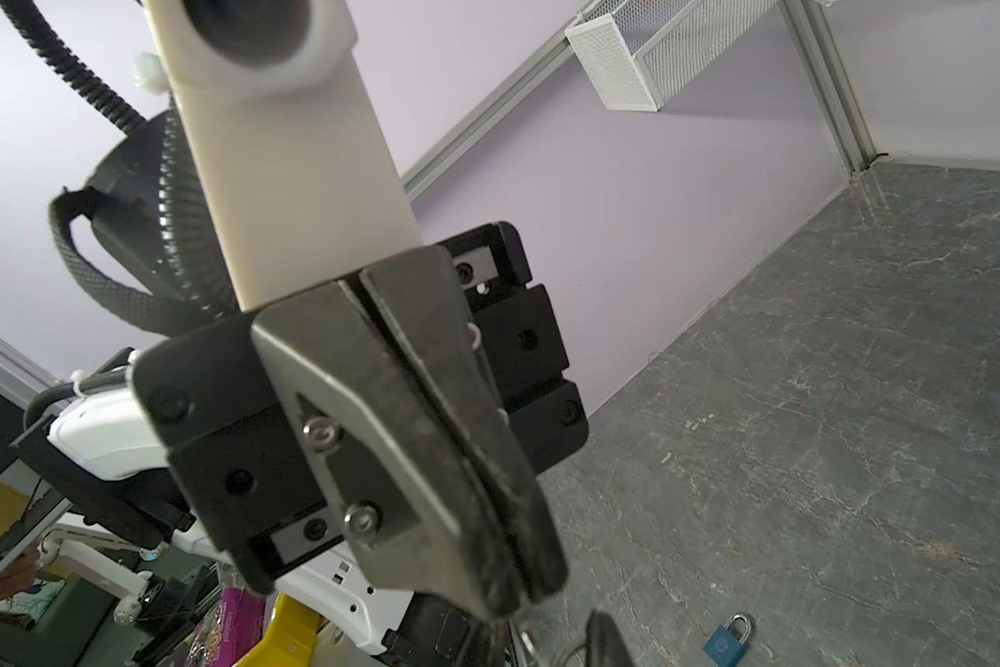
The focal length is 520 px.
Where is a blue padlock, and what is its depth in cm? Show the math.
Location: (728, 645)
Opposite edges: (715, 662), (748, 616)
Apparent size = sqrt((748 - 715)^2 + (662 - 616)^2) = 57 px
True size ≈ 4.4 cm
Distance = focal length * true size / apparent size = 520 * 4.4 / 57 = 40.1 cm
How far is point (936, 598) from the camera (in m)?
0.36
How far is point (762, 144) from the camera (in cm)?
75.5
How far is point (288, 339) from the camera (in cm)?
10.4
